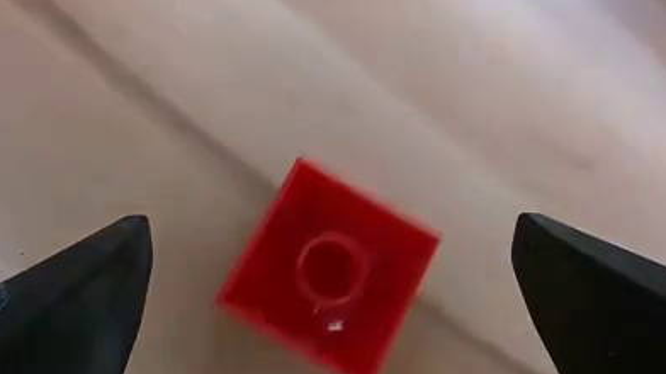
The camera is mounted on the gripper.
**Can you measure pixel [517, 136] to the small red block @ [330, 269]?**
~6.6cm

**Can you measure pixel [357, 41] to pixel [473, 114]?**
~3.5cm

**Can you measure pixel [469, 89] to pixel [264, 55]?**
~5.3cm

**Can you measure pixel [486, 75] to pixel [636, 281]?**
~7.7cm

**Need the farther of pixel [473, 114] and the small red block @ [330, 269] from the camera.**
Pixel [473, 114] is more distant.

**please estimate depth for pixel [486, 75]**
14.5cm.

